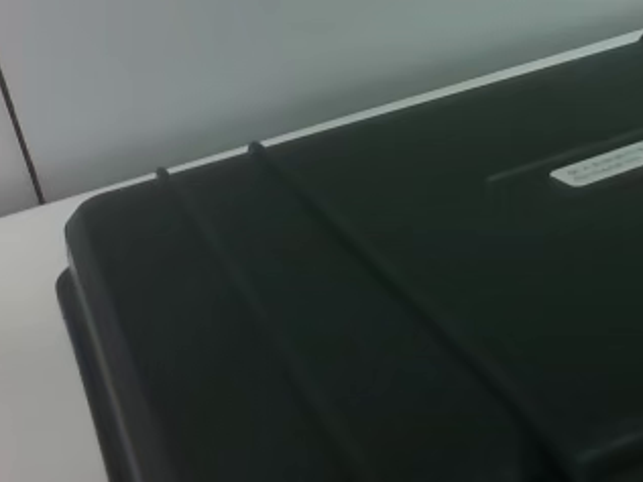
What's the depth of the spot at (80, 27) in this frame? 0.435 metres
What's the camera's distance to the spot at (13, 324)? 0.469 metres
distance the spot at (237, 100) and the spot at (53, 249) 0.091 metres
Would the spot at (5, 241) be more than 1.2 metres from the camera in this shot? No
